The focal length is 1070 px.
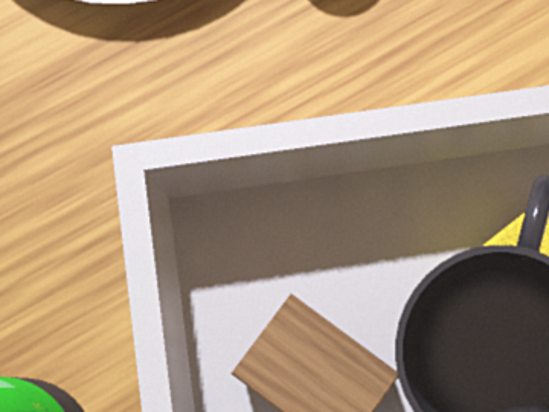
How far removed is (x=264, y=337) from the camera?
1.577 feet

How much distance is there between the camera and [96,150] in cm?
57.0

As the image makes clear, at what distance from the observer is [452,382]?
1.631 ft

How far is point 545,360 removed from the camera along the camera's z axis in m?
0.490

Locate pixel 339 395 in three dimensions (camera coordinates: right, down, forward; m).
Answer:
(0.029, 0.084, 0.474)

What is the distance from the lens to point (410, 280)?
545mm

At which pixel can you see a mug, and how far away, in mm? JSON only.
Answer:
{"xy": [504, 345], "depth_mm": 495}

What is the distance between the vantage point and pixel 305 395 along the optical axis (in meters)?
0.475

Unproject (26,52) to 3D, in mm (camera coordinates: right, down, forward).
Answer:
(-130, -81, 582)

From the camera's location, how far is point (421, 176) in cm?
55.4

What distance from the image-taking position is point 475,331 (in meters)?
0.498
